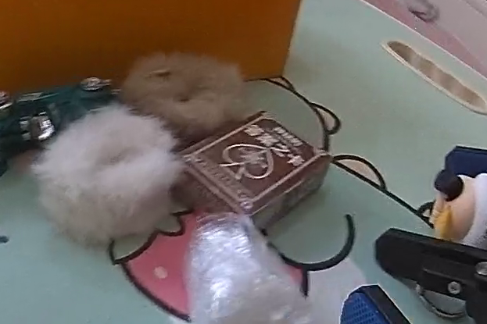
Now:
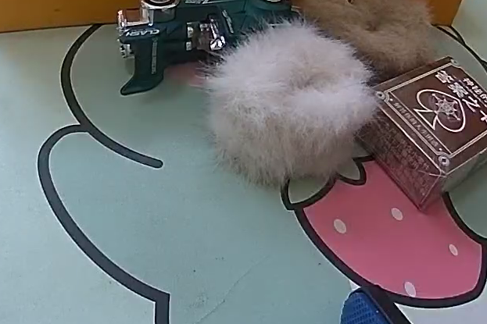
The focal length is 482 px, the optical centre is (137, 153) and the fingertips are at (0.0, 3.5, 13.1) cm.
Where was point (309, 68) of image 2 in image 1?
[118, 145]
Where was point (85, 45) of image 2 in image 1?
out of view
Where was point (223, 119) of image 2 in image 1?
[49, 198]
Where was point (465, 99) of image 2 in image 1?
[274, 147]
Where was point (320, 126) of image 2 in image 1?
[127, 193]
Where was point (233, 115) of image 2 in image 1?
[55, 194]
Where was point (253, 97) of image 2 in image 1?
[68, 177]
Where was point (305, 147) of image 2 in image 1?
[118, 212]
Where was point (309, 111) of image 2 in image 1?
[116, 182]
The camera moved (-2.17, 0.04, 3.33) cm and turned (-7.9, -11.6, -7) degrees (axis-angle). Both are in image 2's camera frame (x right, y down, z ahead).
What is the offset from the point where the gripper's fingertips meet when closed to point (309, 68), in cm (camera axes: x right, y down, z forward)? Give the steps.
Same point in image 1: (118, 145)
Lens distortion: too large to triangulate
Estimated depth ~ 13.8 cm
Right of the camera ~ 5.2 cm
Down from the camera ~ -2.6 cm
Offset = (right, down, depth) - fingertips = (5.2, -2.6, 13.8) - (0.0, 3.5, 13.1) = (5.2, -6.1, 0.7) cm
Between the fingers? no
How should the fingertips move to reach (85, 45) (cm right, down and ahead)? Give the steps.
Same point in image 1: out of view, so can't triangulate
Estimated depth ~ 18.9 cm
Right of the camera = (x - centre x) * depth / focal length = (85 - 137) * 18.9 / 482 = -2.0 cm
Down from the camera = (y - centre y) * depth / focal length = (45 - 153) * 18.9 / 482 = -4.2 cm
Offset = (right, down, depth) - fingertips = (-2.0, -4.2, 18.9) - (0.0, 3.5, 13.1) = (-2.0, -7.7, 5.8) cm
Between the fingers? no
